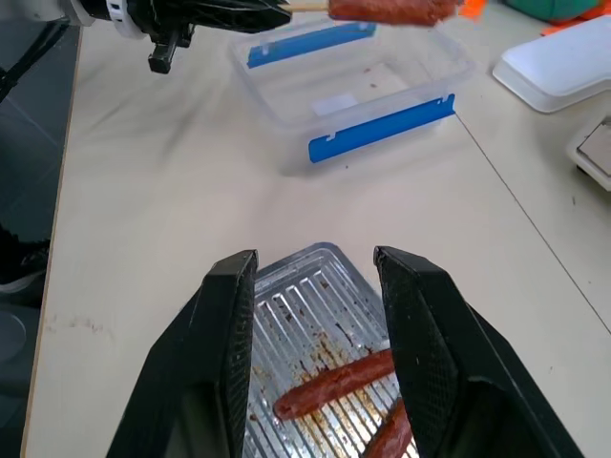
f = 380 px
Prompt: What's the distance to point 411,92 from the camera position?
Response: Estimated at 31.8 cm.

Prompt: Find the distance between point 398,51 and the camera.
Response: Looks like 44.6 cm.

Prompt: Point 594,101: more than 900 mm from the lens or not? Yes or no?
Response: No

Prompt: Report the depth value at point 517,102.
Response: 40.4 cm or so.

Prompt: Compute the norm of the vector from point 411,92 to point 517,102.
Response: Looks like 16.7 cm.

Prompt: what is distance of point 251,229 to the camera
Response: 31.6 cm.

